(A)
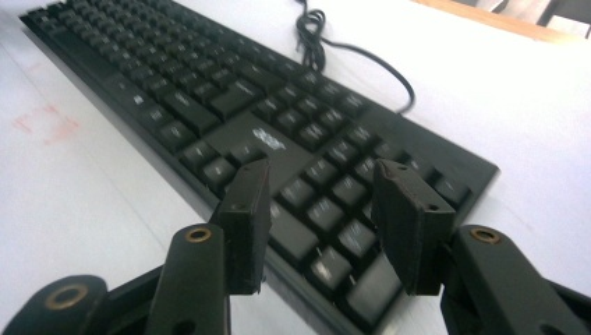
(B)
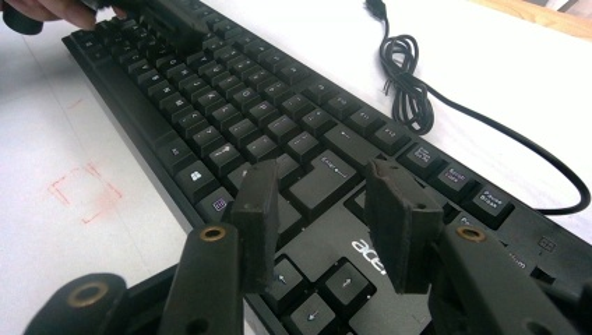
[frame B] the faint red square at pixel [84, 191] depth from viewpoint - 18.1 cm.
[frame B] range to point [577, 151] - 19.5 cm.
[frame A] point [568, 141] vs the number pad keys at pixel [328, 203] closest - The number pad keys at pixel [328, 203].
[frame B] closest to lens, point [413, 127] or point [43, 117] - Point [413, 127].
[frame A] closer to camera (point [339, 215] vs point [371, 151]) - Point [339, 215].
